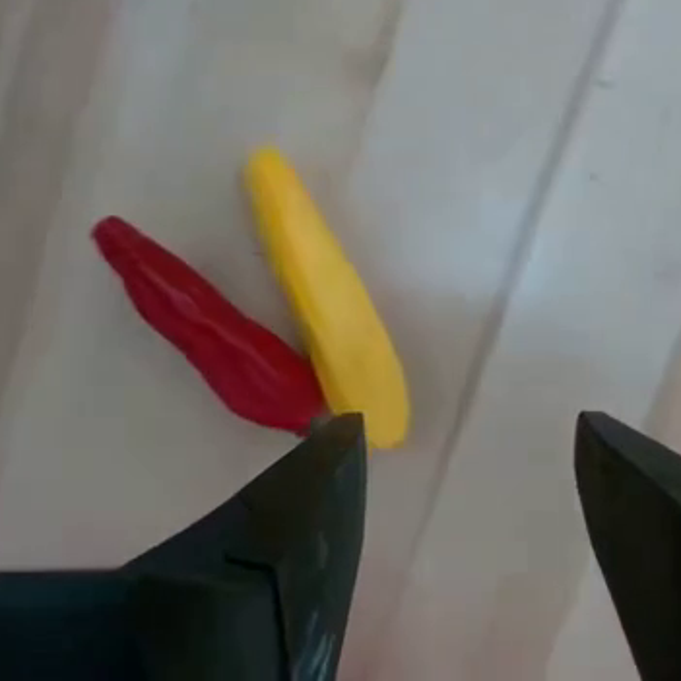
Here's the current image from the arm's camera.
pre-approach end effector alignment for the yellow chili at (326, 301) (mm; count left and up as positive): (28, 19)
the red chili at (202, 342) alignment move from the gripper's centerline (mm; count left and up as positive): (52, 12)
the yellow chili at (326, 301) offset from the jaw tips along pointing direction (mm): 23
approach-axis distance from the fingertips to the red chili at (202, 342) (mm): 19
